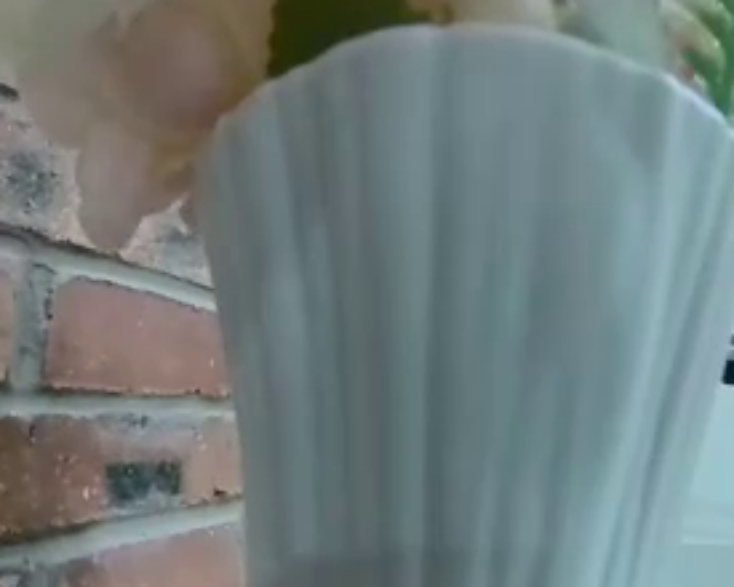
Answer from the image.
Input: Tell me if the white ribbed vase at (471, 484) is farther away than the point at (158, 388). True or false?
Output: false
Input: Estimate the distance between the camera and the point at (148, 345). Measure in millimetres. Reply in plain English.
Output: It's 184mm away.
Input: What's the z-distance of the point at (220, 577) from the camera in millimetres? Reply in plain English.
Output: Its depth is about 181mm.
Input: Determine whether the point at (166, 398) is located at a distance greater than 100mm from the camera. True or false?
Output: true
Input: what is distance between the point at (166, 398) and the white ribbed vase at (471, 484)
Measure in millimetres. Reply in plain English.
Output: Somewhere around 182mm.
